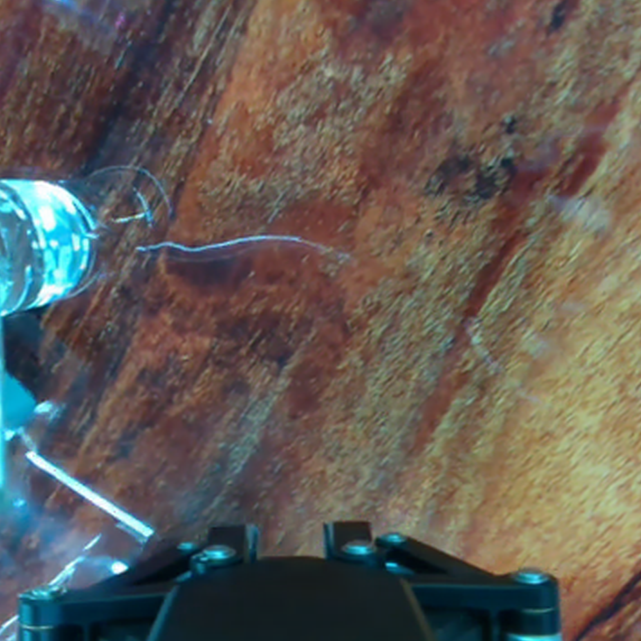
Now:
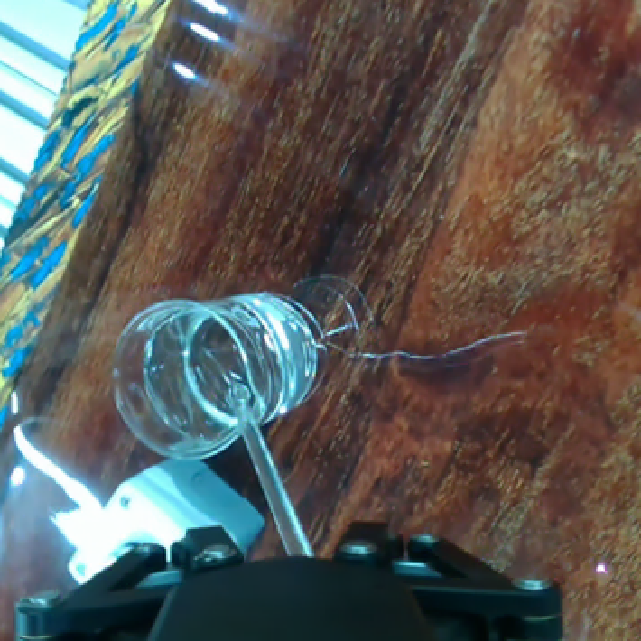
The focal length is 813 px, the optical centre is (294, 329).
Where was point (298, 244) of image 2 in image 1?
[74, 134]
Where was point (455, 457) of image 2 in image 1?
[213, 353]
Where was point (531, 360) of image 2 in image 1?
[284, 267]
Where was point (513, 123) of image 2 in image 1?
[278, 34]
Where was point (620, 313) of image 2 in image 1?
[361, 229]
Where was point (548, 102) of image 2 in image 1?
[310, 16]
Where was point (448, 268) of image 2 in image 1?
[214, 172]
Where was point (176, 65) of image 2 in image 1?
out of view
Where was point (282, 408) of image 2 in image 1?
[48, 297]
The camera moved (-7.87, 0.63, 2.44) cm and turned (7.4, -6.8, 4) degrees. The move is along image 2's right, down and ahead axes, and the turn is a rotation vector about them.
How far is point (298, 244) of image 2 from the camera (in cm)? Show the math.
Match in image 1: (74, 134)
Lens distortion: small
Corrected for the turn = (74, 134) rotated by (-7.4, 6.8, -4) degrees = (169, 257)
Disparity in x = 169 - 298 = -129 px
Pixels from centre = 169 - 294 = -125 px
Depth = (focal length · move right - pixels from centre · move ahead) / disparity = (813 · (-7.87) - (-125) · 2.44) / (-129) = (-6398.31 - (-305)) / (-129) = -6093.31 / (-129) = 47.2 cm
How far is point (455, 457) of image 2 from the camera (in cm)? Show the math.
Match in image 1: (213, 353)
Lens distortion: small
Corrected for the turn = (213, 353) rotated by (-7.4, 6.8, -4) degrees = (315, 461)
Disparity in x = 315 - 455 = -140 px
Pixels from centre = 315 - 294 = 21 px
Depth = (focal length · move right - pixels from centre · move ahead) / disparity = (813 · (-7.87) - 21 · 2.44) / (-140) = (-6398.31 - 51.24) / (-140) = -6449.55 / (-140) = 46.1 cm
